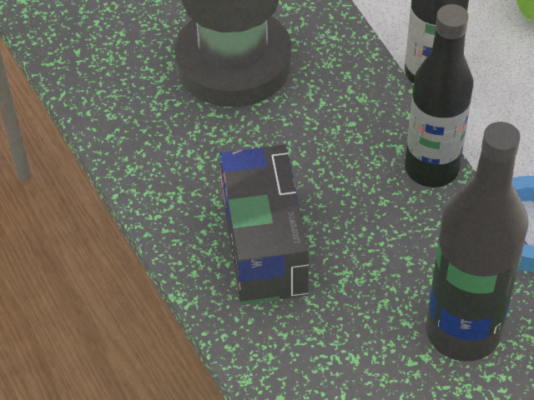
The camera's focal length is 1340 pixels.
Measured in 3D, the distance from the box at (x=264, y=224) to the bottle at (x=478, y=253) is 0.24 m.
The depth of point (x=349, y=239) is 1.41 m.
From point (x=151, y=346) to point (x=429, y=8) it is 1.13 m.
